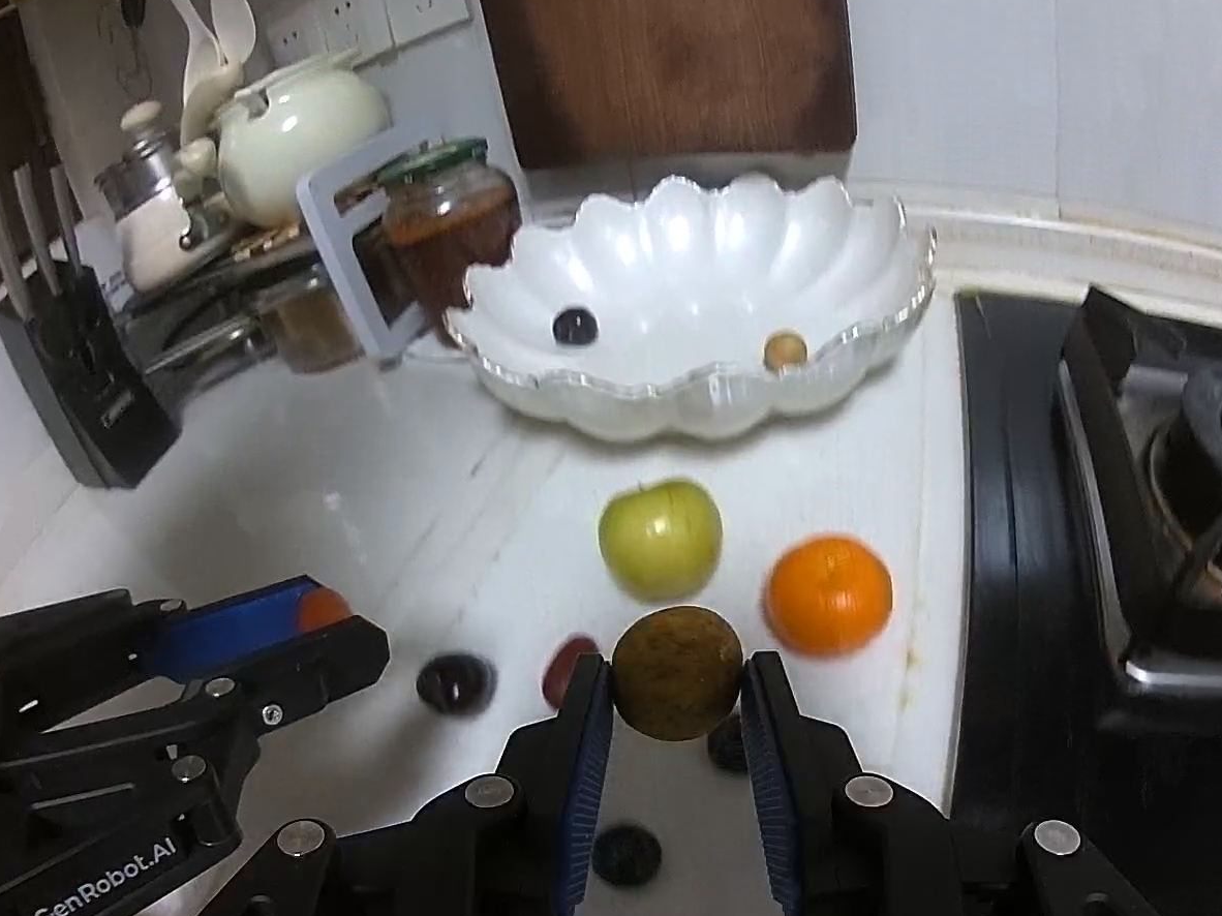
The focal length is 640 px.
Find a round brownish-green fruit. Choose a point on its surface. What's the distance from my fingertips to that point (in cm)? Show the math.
Where the fingertips would meet: at (681, 674), depth ≈ 12.9 cm
Round brownish-green fruit: at (677, 687), depth ≈ 11.3 cm
Forward = object depth - fingertip depth = 11.3 - 12.9 = -1.6 cm
Right of the fingertips ≈ -0.1 cm
Down from the fingertips ≈ -0.2 cm
Total distance = √(forward² + right² + down²) = √((-1.6)² + (-0.1)² + (-0.2)²) = 1.6 cm
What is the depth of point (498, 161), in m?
0.494
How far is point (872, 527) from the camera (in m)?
0.266
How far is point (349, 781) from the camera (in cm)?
21.5
